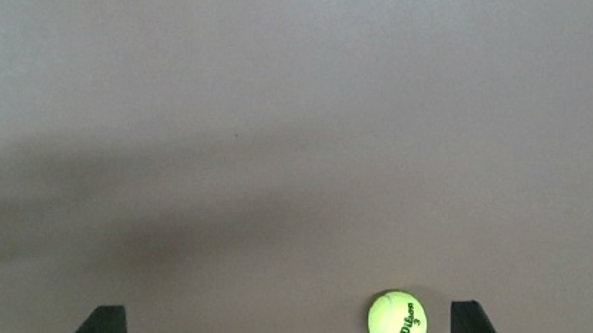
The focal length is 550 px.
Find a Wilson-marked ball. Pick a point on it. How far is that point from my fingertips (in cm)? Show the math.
Where the fingertips would meet: at (289, 310), depth ≈ 16.4 cm
Wilson-marked ball: at (397, 323), depth ≈ 62.5 cm
Ahead = object depth - fingertip depth = 62.5 - 16.4 = 46.1 cm
Right of the fingertips ≈ 9.2 cm
Down from the fingertips ≈ 18.3 cm
Total distance = √(ahead² + right² + down²) = √(46.1² + 9.2² + 18.3²) = 50.4 cm
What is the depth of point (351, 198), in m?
0.658
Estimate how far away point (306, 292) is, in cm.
67.5
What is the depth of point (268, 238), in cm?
66.5
